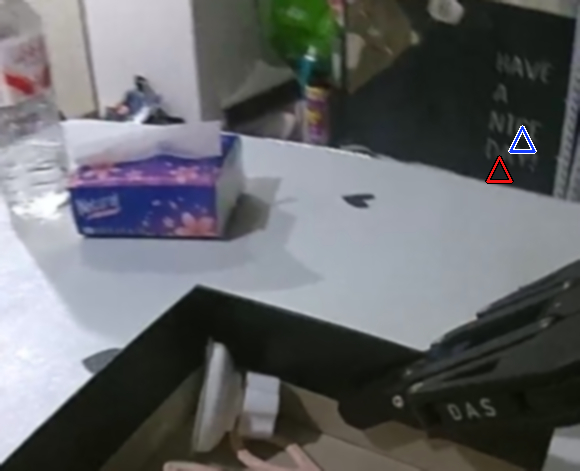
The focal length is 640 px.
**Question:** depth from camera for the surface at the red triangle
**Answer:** I'd say 1.56 meters.

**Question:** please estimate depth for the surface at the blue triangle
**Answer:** The camera is 1.49 meters from the surface at the blue triangle.

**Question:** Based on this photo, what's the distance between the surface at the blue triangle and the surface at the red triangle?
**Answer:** About 0.11 meters, straight-line.

